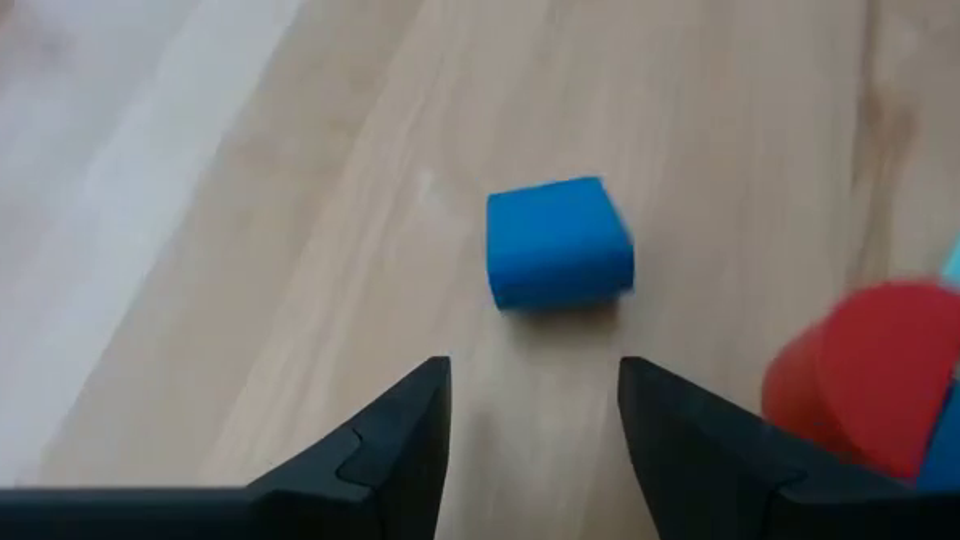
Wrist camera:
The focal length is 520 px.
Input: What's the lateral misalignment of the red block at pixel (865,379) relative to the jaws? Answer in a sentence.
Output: Laterally, the red block at pixel (865,379) lies away from the gripper tips by 2.2 in to the right.
